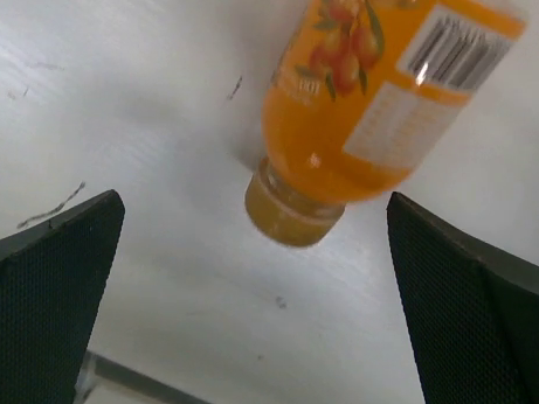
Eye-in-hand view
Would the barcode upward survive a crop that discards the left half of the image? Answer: Yes.
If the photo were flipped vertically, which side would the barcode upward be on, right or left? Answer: Right.
